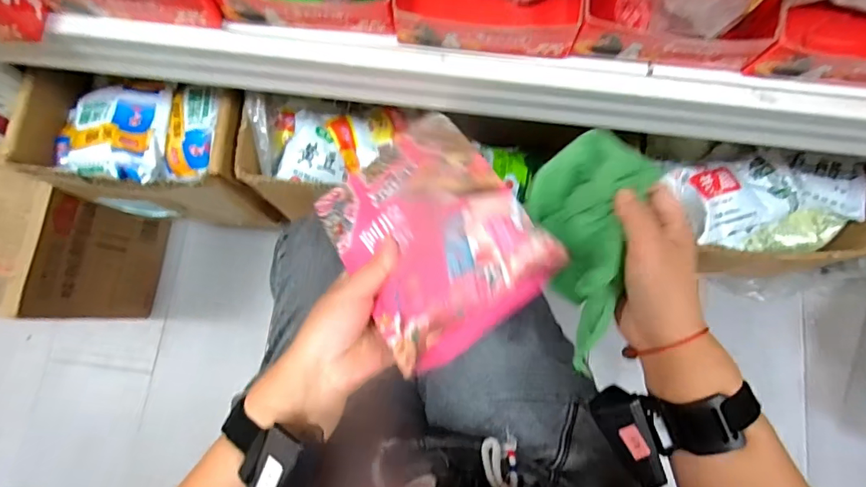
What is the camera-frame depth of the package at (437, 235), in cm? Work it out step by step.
Edge pixels: (380, 150), (515, 312)
Real span across the view ≈ 17.3 cm
Span in pixels = √((515 - 380)² + (312 - 150)²) = 211 px
Focal length ≈ 470 px
Depth = focal length · real span / span in pixels = 470 · 17.3 / 211 = 38.5 cm
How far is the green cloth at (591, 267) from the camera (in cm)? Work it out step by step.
Edge pixels: (647, 156), (575, 368)
Real span across the view ≈ 17.4 cm
Span in pixels = √((647 - 575)² + (368 - 156)²) = 224 px
Depth = focal length · real span / span in pixels = 470 · 17.4 / 224 = 36.5 cm
